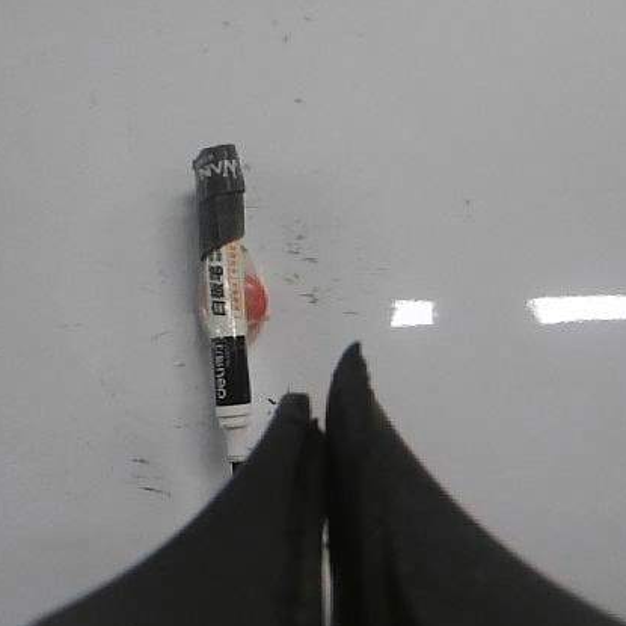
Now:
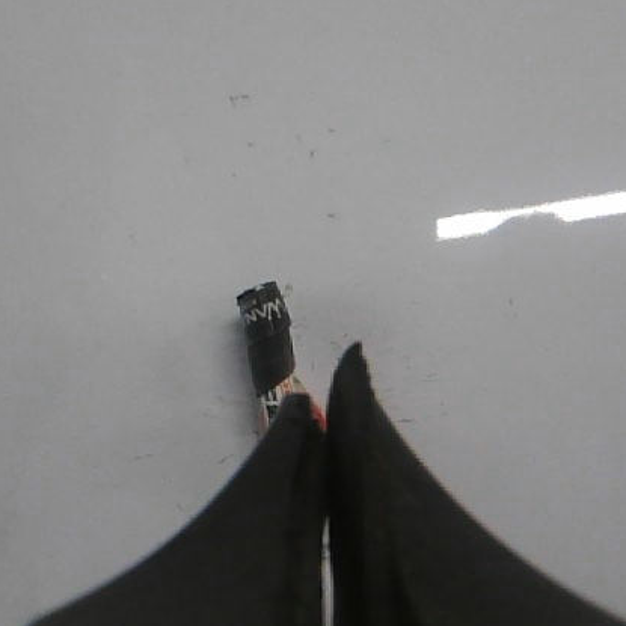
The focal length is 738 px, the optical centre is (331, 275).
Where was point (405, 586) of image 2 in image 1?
on the gripper
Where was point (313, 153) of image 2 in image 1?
[287, 37]
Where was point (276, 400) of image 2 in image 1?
[220, 263]
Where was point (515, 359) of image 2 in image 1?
[466, 260]
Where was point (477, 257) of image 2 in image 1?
[438, 155]
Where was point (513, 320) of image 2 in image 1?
[468, 221]
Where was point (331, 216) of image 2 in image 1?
[297, 100]
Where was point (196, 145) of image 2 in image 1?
[172, 18]
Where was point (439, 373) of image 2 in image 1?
[389, 267]
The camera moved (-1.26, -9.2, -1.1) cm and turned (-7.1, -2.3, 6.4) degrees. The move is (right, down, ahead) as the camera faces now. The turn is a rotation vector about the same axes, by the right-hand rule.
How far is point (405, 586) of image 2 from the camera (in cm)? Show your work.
Match in image 1: it moves with the camera, so can't triangulate
Depth by eye: about 6.7 cm
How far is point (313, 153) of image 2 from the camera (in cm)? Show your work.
Match in image 1: (287, 37)
Lens distortion: small
Without the rotation = (287, 37) rotated by (7.1, 2.3, -6.4) degrees = (282, -63)
Shift in y = -63 - 153 = -216 px
Pixels from centre = -63 - 275 = -338 px
Depth = (focal length * move down - pixels from centre * move ahead) / shift = (738 * (-9.2) - (-338) * (-1.1)) / (-216) = (-6789.6 - 371.8) / (-216) = -7161.4 / (-216) = 33.2 cm
